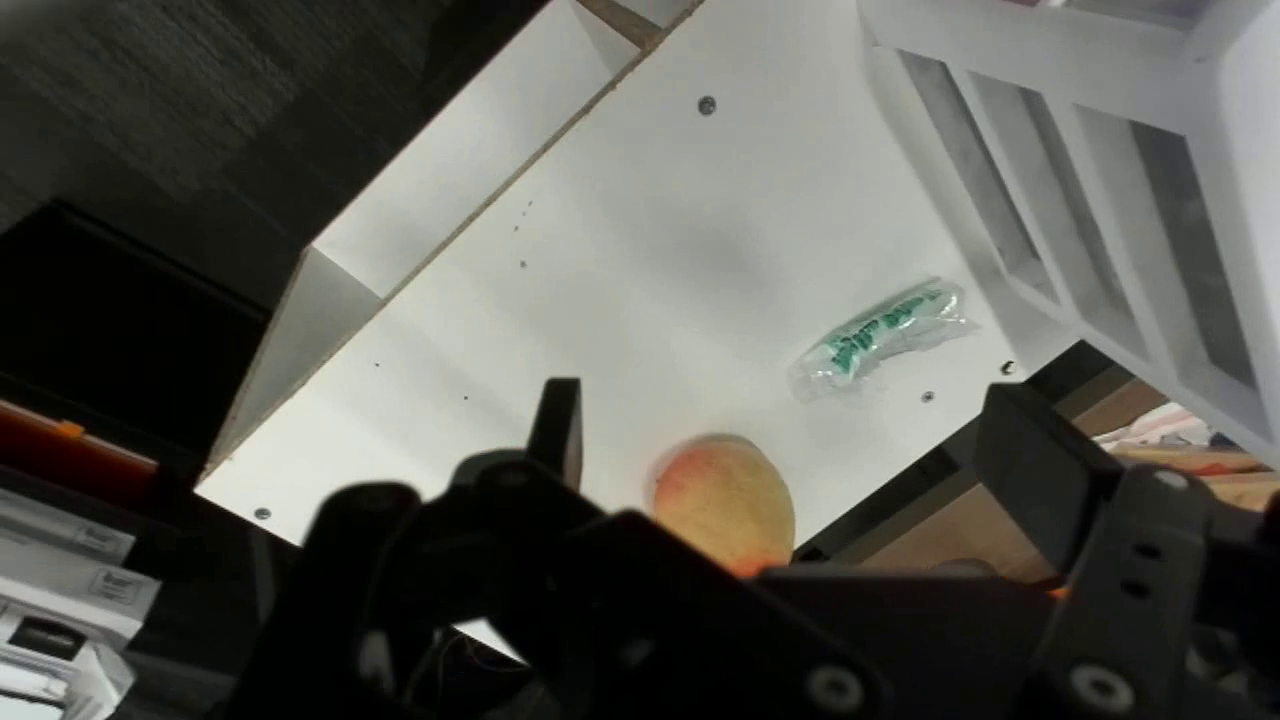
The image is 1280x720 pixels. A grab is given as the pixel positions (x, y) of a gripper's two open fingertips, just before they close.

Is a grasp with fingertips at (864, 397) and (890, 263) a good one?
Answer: Yes

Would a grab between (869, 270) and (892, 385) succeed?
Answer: Yes

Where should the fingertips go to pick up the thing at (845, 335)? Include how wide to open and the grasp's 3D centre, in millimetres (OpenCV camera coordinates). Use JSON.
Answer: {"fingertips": [[874, 289], [906, 357]], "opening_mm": 51, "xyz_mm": [131, -20, 386]}

